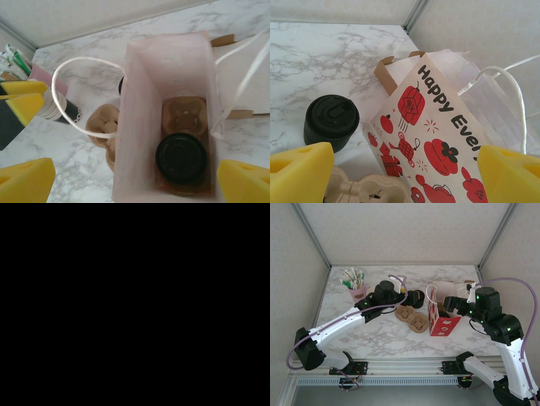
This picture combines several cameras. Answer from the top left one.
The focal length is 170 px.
[INFO] object width the takeout coffee located at (181, 157): 8.8 cm
[INFO] 3D dist the takeout coffee located at (181, 157) to the cardboard carrier located at (184, 112): 18.4 cm
[INFO] the paper bag located at (139, 127) depth from viewpoint: 27.2 cm
[INFO] farther target (the takeout coffee located at (181, 157), the cardboard carrier located at (184, 112)): The cardboard carrier
